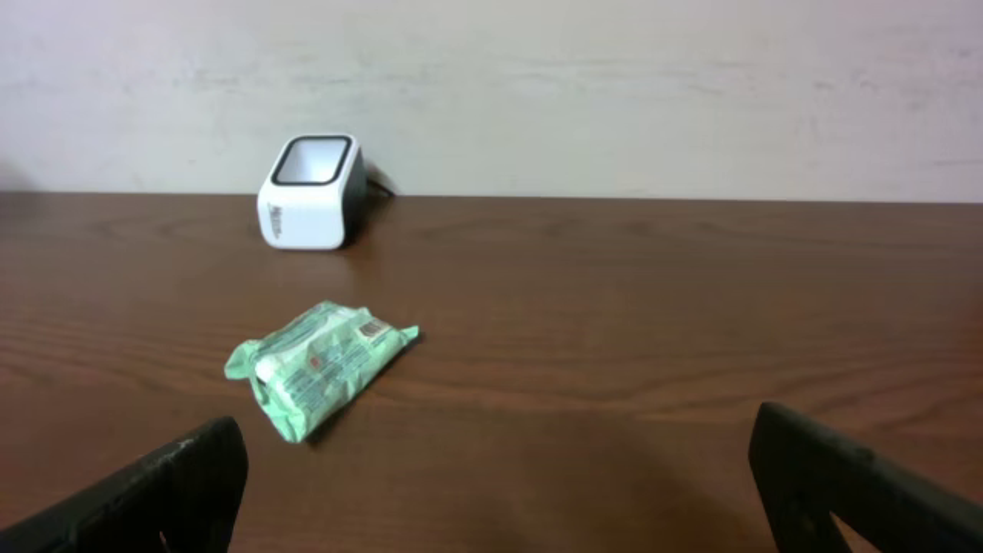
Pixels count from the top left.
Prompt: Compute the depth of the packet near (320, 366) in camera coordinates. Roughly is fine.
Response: around 31cm

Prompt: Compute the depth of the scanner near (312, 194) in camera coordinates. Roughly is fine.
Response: around 48cm

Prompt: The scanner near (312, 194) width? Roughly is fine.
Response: around 11cm

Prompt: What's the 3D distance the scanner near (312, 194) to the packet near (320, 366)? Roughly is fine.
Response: around 22cm

